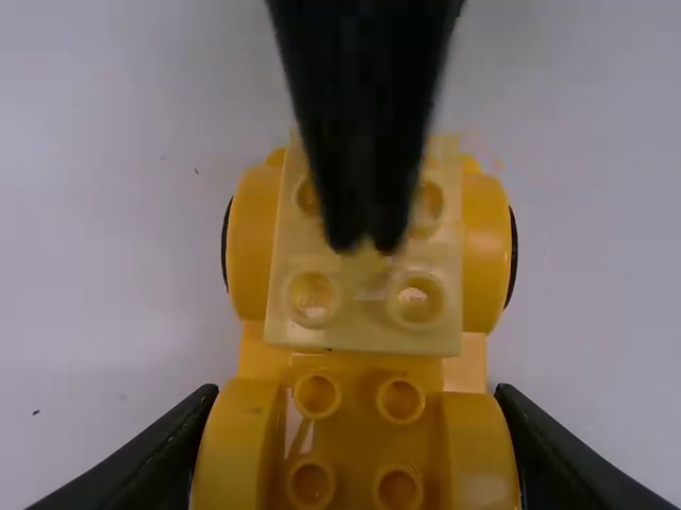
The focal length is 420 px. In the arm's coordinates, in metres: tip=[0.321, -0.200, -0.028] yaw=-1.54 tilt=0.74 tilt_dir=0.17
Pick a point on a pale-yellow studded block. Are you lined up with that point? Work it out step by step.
Pale-yellow studded block: pixel (363, 300)
Going straight down, the gripper lands at: (351, 409)
Gap right in the picture: about 0.007 m
Gap up in the picture: about 0.019 m
Picture right, in the arm's axes = (cos(yaw), sin(yaw)) = (cos(-1.54), sin(-1.54)) = (0.031, -1.000)
Picture up, in the arm's axes = (-sin(yaw), cos(yaw)) = (1.000, 0.031)
Move = gap right * picture right + gap up * picture up = 0.007 * (0.031, -1.000) + 0.019 * (1.000, 0.031) = (0.019, -0.006) m
Goal = tip + move = (0.321, -0.200) + (0.019, -0.006) = (0.340, -0.206) m
Length of the move = sqrt(0.019^2 + (-0.006)^2) = 0.01992 m
Lined up (within 0.02 m)? 0.01992 < 0.02, so yes
